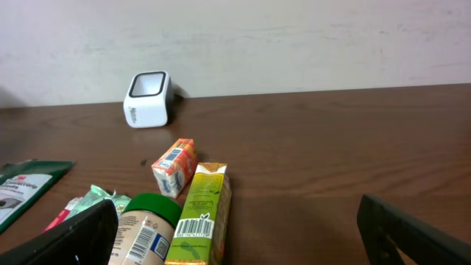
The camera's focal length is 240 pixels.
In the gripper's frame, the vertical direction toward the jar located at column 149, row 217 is down.
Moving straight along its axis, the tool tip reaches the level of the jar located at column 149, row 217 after 10 centimetres.
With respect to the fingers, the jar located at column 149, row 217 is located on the left.
